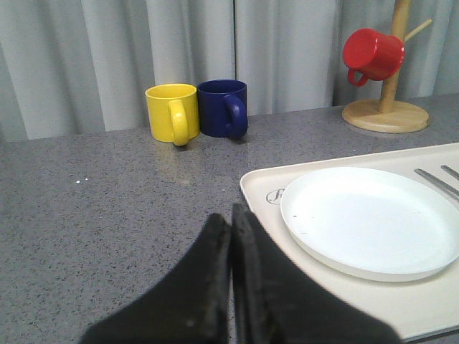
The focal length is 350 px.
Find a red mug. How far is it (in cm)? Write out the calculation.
Position in the image: (374, 53)
Endpoints: (368, 27), (379, 79)
Span in pixels = √((379 − 368)² + (79 − 27)²) = 53 px
Actual span ≈ 8.6 cm
Distance from the camera = focal length × actual span / span in pixels = 350 × 8.6 / 53 = 56.8 cm
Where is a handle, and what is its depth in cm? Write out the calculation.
Position in the image: (237, 129)
Endpoints: (234, 95), (238, 138)
Span in pixels = √((238 − 234)² + (138 − 95)²) = 43 px
Actual span ≈ 7.0 cm
Distance from the camera = focal length × actual span / span in pixels = 350 × 7.0 / 43 = 57.0 cm
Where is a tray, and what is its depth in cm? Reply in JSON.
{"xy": [419, 308], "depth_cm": 29.2}
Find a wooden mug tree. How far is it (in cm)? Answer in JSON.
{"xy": [384, 115], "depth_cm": 65.1}
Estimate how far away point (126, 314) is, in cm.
6.3
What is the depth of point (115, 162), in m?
0.556
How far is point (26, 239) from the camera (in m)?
0.397
